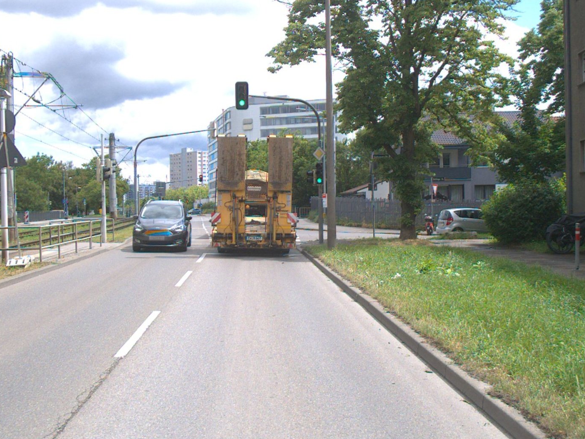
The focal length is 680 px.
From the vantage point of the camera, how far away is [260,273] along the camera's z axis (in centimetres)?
1570

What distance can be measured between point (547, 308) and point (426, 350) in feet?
5.16

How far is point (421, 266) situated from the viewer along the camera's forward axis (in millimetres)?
13500

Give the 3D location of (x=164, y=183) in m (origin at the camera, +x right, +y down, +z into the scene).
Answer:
(-13.71, -3.66, 72.95)

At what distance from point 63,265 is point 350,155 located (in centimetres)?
5882

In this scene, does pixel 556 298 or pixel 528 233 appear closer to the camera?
pixel 556 298

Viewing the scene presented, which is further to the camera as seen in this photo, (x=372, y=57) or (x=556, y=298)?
(x=372, y=57)

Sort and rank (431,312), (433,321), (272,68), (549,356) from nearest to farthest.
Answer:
1. (549,356)
2. (433,321)
3. (431,312)
4. (272,68)

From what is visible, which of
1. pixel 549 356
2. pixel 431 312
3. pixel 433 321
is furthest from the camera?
pixel 431 312

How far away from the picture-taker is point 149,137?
42056mm

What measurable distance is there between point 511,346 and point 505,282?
455 cm

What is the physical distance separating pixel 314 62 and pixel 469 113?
26.5 feet

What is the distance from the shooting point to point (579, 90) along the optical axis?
2321cm

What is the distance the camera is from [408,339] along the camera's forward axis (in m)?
8.09

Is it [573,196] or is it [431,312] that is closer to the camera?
[431,312]

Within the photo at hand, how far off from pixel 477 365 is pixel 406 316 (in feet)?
8.64

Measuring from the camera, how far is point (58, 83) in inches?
1252

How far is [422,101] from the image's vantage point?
24530 millimetres

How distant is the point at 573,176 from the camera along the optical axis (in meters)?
23.8

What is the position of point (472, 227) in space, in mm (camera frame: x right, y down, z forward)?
(9347, 379, 36125)

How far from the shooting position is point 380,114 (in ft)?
85.1

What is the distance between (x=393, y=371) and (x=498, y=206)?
715 inches

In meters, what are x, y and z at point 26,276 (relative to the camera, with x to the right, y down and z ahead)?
(-5.33, 1.08, 13.53)
